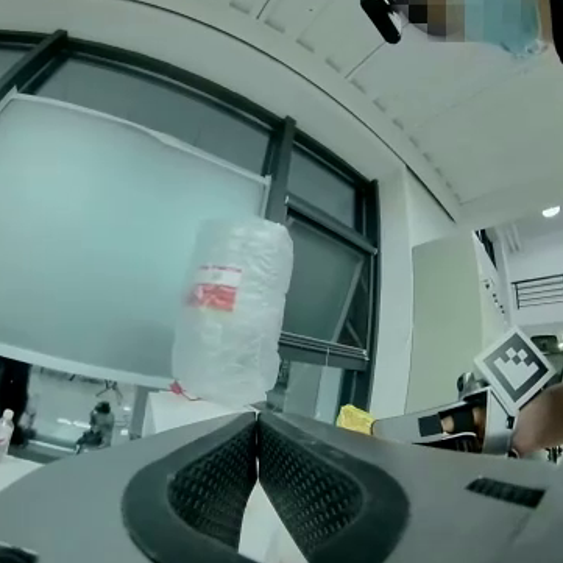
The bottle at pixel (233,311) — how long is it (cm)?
Roughly 47.7 centimetres at its longest.
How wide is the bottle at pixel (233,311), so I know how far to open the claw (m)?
Somewhere near 0.265 metres.
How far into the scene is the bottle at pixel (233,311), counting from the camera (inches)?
I'd say 20.5 inches.
